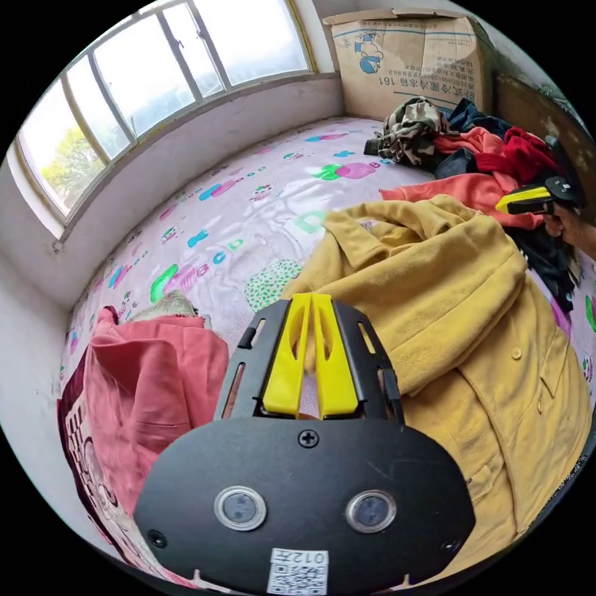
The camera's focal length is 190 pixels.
[request] How far away does the point at column 266, row 384 sit from the point where this was shot? A rough figure will do. Answer in a sentence.
[reply] Looking through the camera, the point at column 266, row 384 is about 7 centimetres away.
[request] Ranking the point at column 391, row 165 and the point at column 181, row 207 by distance from the camera, which comes out farther? Answer in a sentence.
[reply] Between the point at column 391, row 165 and the point at column 181, row 207, the one lying at greater depth is the point at column 181, row 207.
[request] What distance separates the point at column 284, row 225 from the camera? A rough figure will do. Answer in a sentence.
[reply] The point at column 284, row 225 lies at roughly 46 centimetres from the camera.
[request] If you measured straight from the point at column 217, row 318 to the point at column 298, row 220 with a ruler, what would you get? A rough figure will do. Answer in a sentence.
[reply] Measured point to point, the point at column 217, row 318 and the point at column 298, row 220 are 31 centimetres apart.
[request] From the camera, how far is the point at column 441, row 213? A rough figure will do. Answer in a sentence.
[reply] The depth of the point at column 441, row 213 is 28 centimetres.
[request] How far is the point at column 298, row 220 from me, looking through this camera? A rough figure will do. Answer in a sentence.
[reply] The distance from the camera to the point at column 298, row 220 comes out to 46 centimetres.
[request] how far away is the point at column 217, row 318 from the camera in this shot
A rough figure will do. Answer in a sentence.
[reply] The picture puts the point at column 217, row 318 at a depth of 37 centimetres.
